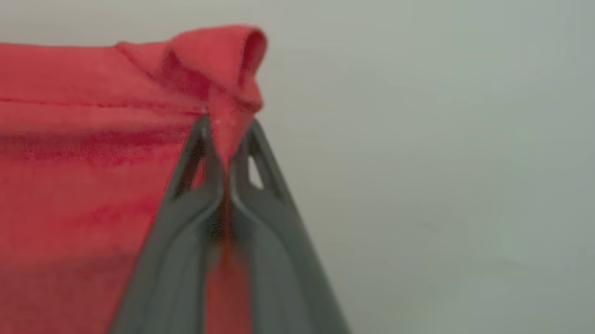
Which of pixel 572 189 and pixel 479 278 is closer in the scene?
pixel 572 189

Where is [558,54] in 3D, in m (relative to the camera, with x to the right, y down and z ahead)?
(0.120, -0.053, 0.232)

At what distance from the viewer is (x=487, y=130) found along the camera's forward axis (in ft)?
0.844

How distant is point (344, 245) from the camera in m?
0.307

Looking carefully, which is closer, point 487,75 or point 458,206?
point 487,75

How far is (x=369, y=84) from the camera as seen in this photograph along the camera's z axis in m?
0.239

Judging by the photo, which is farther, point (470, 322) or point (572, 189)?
point (470, 322)

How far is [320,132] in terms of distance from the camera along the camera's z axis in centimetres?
25.6

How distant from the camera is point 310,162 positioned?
26.8cm

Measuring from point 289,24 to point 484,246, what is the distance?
184mm

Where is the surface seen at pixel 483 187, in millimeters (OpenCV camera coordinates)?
(101, 10, 280)

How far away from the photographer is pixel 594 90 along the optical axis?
244 millimetres

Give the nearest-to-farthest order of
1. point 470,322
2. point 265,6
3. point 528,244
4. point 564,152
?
point 265,6
point 564,152
point 528,244
point 470,322

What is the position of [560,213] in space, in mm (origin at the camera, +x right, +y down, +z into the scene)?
(146, 25, 293)

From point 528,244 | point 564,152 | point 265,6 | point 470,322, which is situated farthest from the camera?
point 470,322

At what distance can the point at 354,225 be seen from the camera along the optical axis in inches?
11.69

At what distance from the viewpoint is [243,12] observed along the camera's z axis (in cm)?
21.3

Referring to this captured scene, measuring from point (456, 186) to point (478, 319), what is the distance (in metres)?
0.118

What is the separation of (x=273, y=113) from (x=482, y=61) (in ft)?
0.338

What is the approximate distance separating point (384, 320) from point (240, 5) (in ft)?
0.796

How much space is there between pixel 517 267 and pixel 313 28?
20.3cm

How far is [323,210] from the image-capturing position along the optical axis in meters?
0.289

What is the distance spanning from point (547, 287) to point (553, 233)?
4.8 cm
